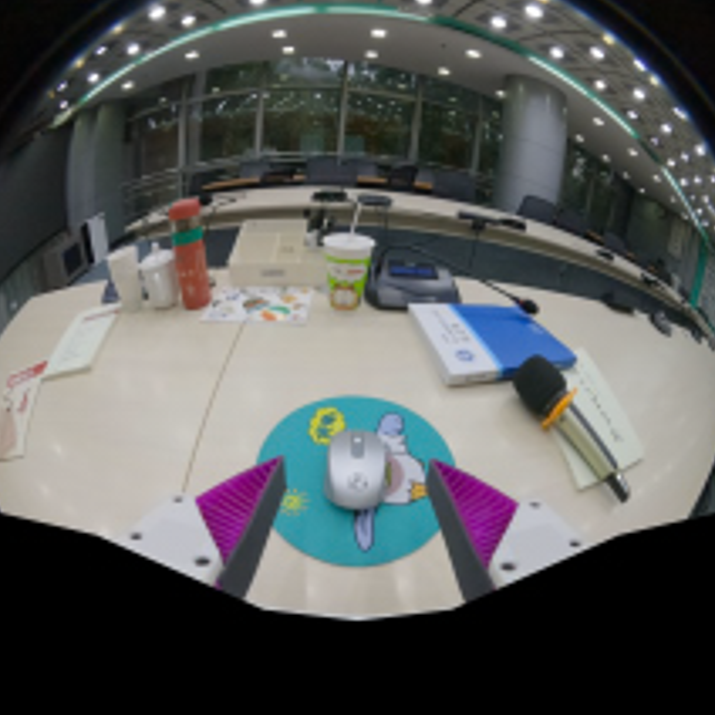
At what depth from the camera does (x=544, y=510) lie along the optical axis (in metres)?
0.088

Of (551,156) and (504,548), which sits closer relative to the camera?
(504,548)

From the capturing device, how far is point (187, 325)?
495 mm

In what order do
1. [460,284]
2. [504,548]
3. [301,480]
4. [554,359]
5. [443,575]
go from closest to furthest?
[504,548] < [443,575] < [301,480] < [554,359] < [460,284]

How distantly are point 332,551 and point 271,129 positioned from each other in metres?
5.296

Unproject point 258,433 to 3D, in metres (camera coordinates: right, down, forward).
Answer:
(-0.118, 0.091, 0.330)

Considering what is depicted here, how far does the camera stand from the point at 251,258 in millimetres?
614

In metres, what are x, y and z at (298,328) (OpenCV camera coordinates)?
(-0.103, -0.050, 0.506)

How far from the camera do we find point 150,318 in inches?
19.85

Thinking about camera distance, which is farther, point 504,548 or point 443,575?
point 443,575

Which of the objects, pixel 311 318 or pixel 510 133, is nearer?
pixel 311 318

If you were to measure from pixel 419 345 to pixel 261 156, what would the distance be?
195.93 inches

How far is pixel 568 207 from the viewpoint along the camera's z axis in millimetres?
4634

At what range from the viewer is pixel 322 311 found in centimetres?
55.8

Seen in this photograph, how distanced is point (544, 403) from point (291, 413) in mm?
336

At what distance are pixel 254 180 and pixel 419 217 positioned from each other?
2.499 metres

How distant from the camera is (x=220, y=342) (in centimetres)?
46.2

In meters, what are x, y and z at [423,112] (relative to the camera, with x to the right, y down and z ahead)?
(1.134, -4.206, 3.644)

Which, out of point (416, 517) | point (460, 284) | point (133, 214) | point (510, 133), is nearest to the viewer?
point (416, 517)

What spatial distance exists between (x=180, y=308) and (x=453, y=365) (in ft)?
1.786

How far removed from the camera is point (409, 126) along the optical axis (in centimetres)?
381.9

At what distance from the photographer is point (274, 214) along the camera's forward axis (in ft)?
4.947

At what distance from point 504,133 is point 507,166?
23.32 inches
